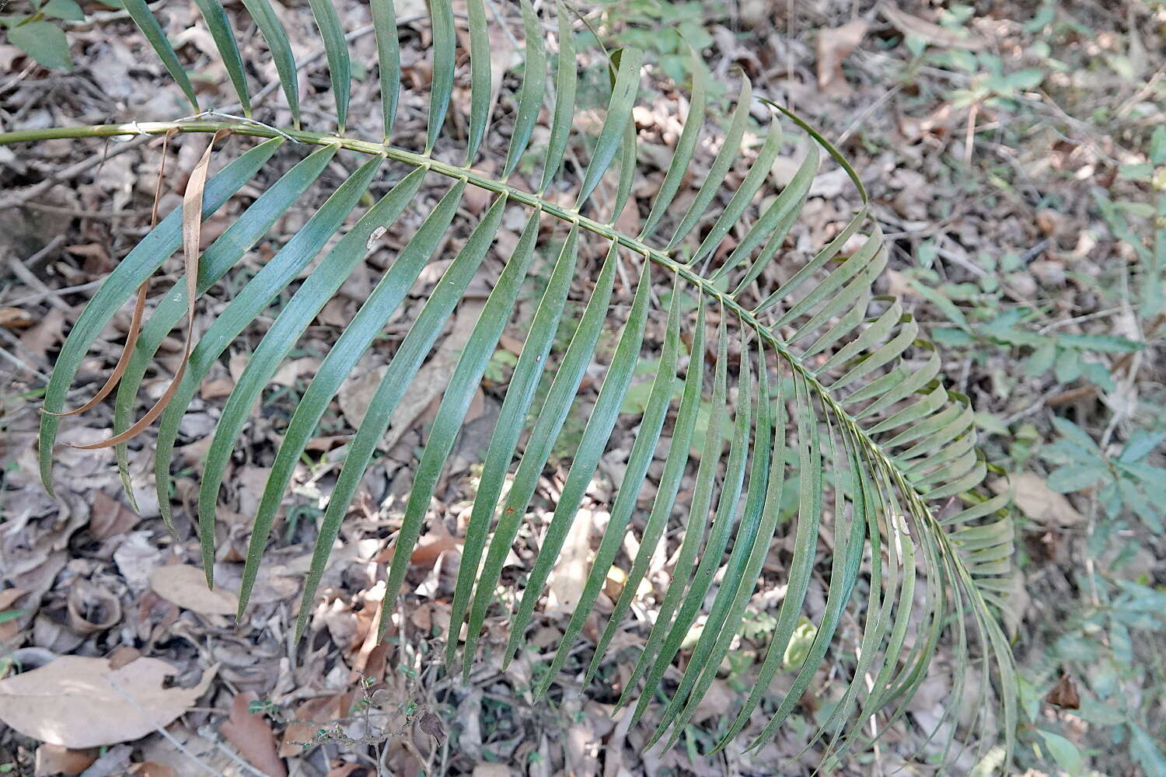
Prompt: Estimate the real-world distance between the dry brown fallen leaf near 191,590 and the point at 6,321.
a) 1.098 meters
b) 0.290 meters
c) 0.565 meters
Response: b

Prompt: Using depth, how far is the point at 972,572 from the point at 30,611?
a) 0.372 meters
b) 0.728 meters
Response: b

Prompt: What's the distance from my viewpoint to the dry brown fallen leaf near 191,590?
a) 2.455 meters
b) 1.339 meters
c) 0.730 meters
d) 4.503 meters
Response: c

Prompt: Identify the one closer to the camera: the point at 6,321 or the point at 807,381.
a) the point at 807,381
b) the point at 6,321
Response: a

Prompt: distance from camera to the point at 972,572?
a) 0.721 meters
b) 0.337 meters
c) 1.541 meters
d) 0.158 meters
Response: a

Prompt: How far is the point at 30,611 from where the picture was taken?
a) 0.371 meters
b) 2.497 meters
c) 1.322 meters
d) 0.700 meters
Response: d

